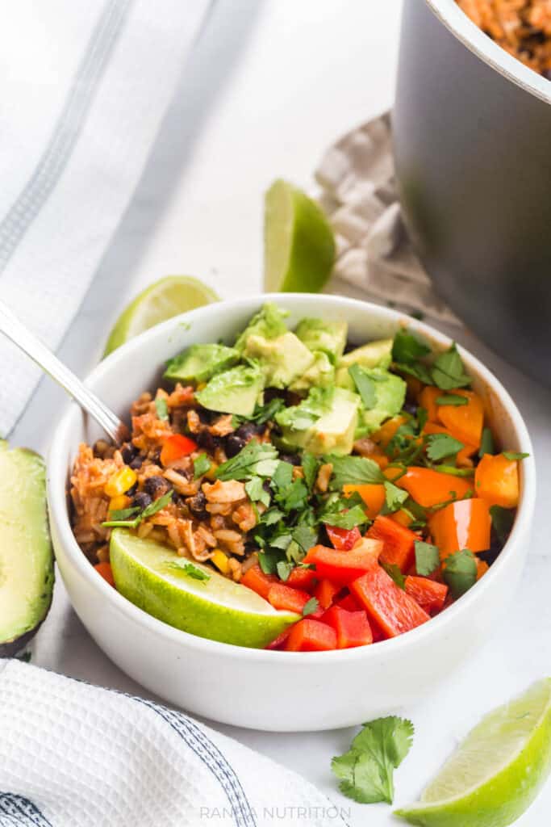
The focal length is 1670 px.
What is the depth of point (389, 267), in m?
0.65
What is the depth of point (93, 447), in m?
0.56
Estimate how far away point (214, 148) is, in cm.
72.4
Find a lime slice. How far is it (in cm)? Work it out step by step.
Position in the image: (191, 594)
Edge pixels: (110, 552), (277, 634)
Size in pixels = sqrt((277 - 110)**2 + (634 - 552)**2) = 186 px
Physical size ~ 5.6 cm
Distance = focal length * physical size / size in pixels = 1670 * 5.6 / 186 = 50.3 cm
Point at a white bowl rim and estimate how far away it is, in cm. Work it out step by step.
Position in the image: (265, 653)
Edge pixels: (50, 501), (532, 484)
Size in pixels = sqrt((532 - 50)**2 + (501 - 484)**2) = 482 px
Physical size ~ 15.0 cm
Distance = focal length * physical size / size in pixels = 1670 * 15.0 / 482 = 52.0 cm
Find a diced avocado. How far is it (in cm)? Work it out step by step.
Position in the image: (322, 421)
Edge pixels: (282, 434), (356, 411)
Size in pixels = sqrt((356 - 282)**2 + (434 - 411)**2) = 77 px
Physical size ~ 2.5 cm
Distance = focal length * physical size / size in pixels = 1670 * 2.5 / 77 = 54.2 cm
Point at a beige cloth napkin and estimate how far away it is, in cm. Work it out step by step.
Position in the image: (373, 221)
Edge pixels: (344, 136), (408, 311)
Size in pixels = sqrt((408 - 344)**2 + (311 - 136)**2) = 186 px
Physical size ~ 7.4 cm
Distance = focal length * physical size / size in pixels = 1670 * 7.4 / 186 = 66.4 cm
